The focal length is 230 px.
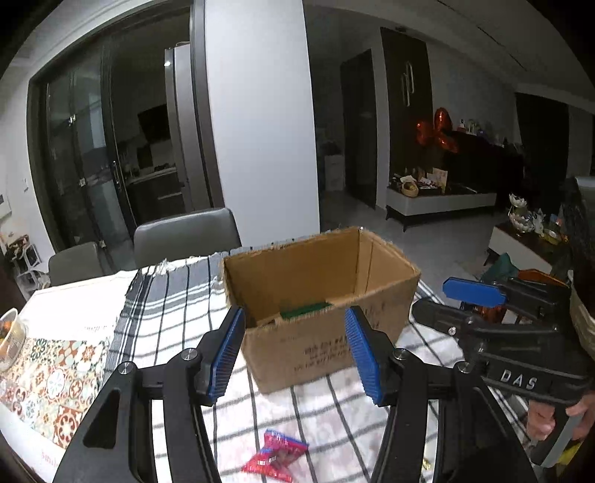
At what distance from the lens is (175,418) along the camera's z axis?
46 mm

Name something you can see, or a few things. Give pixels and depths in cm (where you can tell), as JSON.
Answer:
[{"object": "checked tablecloth", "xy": [179, 305], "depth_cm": 46.1}, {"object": "green packet", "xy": [305, 309]}]

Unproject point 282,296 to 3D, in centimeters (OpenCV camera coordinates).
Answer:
(-2.2, 7.5, 38.7)

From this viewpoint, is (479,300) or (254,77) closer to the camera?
(479,300)

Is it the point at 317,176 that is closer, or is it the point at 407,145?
the point at 317,176

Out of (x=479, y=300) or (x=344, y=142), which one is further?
(x=344, y=142)

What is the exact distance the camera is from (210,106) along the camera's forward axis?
1.035m

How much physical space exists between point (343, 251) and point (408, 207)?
6.758 feet

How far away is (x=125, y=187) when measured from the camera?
1208mm

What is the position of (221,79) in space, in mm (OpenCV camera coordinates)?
(-414, -970, 959)

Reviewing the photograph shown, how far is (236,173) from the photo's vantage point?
127.1cm

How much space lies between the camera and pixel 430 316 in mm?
129

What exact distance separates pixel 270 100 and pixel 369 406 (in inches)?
54.85

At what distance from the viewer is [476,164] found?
2.236m

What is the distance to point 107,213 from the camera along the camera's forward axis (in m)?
1.241

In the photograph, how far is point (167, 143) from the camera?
285.6 centimetres

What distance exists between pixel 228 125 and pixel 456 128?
109.04 inches

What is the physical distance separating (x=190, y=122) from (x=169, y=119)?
241 mm
